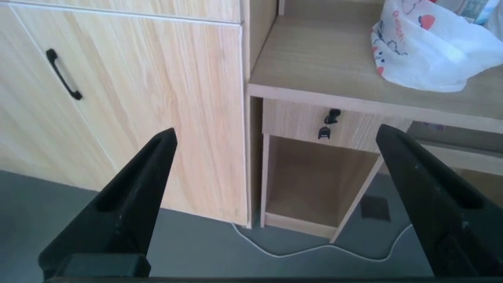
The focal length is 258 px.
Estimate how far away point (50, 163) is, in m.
0.935
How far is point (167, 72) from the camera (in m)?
0.505
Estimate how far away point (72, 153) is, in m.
0.834
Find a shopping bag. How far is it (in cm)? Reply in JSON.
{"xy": [440, 43], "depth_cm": 41.5}
